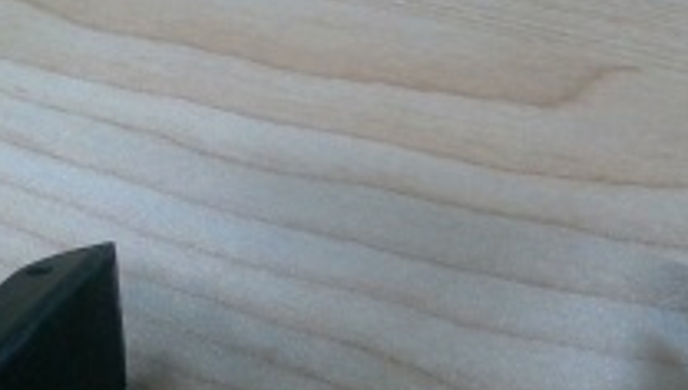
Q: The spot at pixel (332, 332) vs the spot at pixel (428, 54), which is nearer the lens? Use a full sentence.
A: Of the spot at pixel (332, 332) and the spot at pixel (428, 54), nearest the camera position is the spot at pixel (332, 332).
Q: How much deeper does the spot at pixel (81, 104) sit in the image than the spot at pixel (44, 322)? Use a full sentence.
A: Depth-wise, the spot at pixel (81, 104) exceeds the spot at pixel (44, 322) by 6 centimeters.
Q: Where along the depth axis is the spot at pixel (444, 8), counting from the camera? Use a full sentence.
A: The estimated depth of the spot at pixel (444, 8) from the camera is 14 centimeters.
